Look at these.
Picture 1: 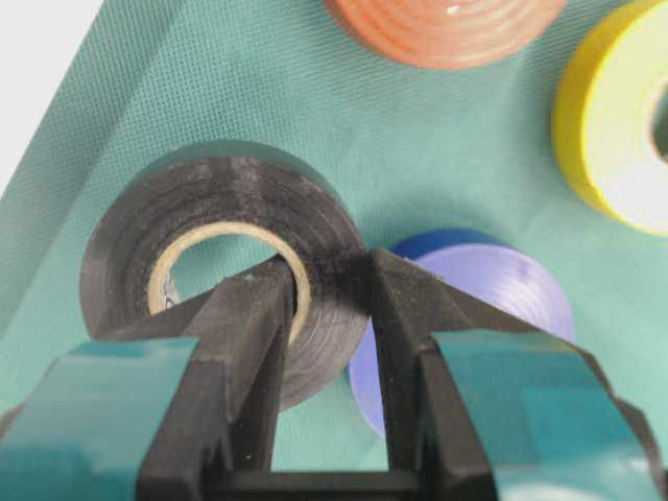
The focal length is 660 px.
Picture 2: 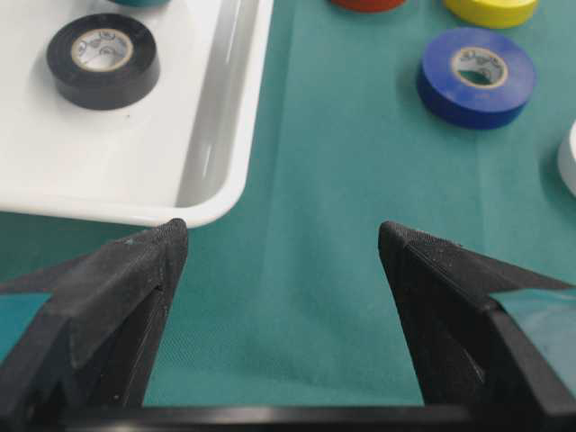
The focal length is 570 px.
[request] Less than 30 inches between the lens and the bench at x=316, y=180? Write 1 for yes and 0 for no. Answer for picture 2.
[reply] 1
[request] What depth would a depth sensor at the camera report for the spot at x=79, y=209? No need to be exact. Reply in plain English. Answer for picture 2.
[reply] About 11 inches from the camera.
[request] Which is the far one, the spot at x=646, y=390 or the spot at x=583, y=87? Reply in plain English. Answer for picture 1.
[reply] The more distant is the spot at x=583, y=87.
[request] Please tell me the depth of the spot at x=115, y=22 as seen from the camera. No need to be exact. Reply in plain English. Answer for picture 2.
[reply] Somewhere near 14 inches.
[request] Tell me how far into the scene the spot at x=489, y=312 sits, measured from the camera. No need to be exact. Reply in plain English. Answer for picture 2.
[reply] About 4 inches.
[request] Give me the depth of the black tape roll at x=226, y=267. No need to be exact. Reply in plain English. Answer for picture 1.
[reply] Roughly 8 inches from the viewpoint.
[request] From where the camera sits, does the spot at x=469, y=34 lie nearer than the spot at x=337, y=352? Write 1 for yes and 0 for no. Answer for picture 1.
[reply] 0
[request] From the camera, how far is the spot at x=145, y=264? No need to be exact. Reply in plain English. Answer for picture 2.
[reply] Around 5 inches.
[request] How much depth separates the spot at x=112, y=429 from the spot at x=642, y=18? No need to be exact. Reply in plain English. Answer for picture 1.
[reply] Approximately 5 inches.
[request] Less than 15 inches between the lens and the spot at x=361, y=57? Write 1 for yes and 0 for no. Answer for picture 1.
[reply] 1
